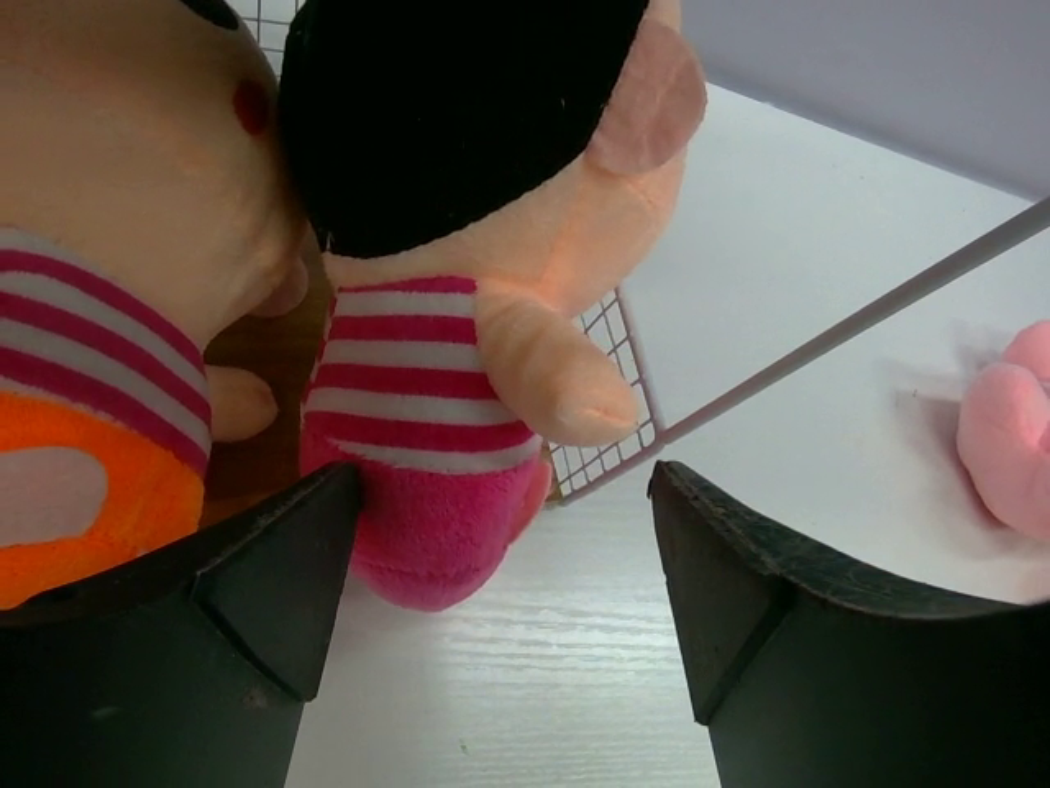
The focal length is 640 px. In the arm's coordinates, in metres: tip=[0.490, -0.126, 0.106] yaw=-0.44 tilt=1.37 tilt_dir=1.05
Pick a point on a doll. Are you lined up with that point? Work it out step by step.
Doll: at (486, 151)
Spot straight below the gripper: (504, 473)
Error right in the image ~ -0.018 m
Error up in the image ~ 0.057 m
Image right, in the arm's axes = (cos(yaw), sin(yaw)) = (cos(-0.44), sin(-0.44)) = (0.905, -0.426)
Image up, in the arm's axes = (-sin(yaw), cos(yaw)) = (0.426, 0.905)
Move = error right * image right + error up * image up = -0.018 * (0.905, -0.426) + 0.057 * (0.426, 0.905) = (0.008, 0.059) m
Goal = tip + move = (0.490, -0.126) + (0.008, 0.059) = (0.498, -0.067) m
Length of the move = sqrt(0.008**2 + 0.059**2) = 0.060 m
Lined up (within 0.02 m)? 0.060 >= 0.02, so no
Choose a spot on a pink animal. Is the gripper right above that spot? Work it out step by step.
Pink animal: at (1004, 422)
Spot straight below the gripper: (504, 473)
Error right in the image ~ 0.272 m
Error up in the image ~ 0.076 m
Image right, in the arm's axes = (cos(yaw), sin(yaw)) = (cos(-0.44), sin(-0.44)) = (0.905, -0.426)
Image up, in the arm's axes = (-sin(yaw), cos(yaw)) = (0.426, 0.905)
Move = error right * image right + error up * image up = 0.272 * (0.905, -0.426) + 0.076 * (0.426, 0.905) = (0.279, -0.047) m
Goal = tip + move = (0.490, -0.126) + (0.279, -0.047) = (0.769, -0.173) m
Length of the move = sqrt(0.279**2 + (-0.047)**2) = 0.283 m
Lined up (within 0.02 m)? 0.283 >= 0.02, so no
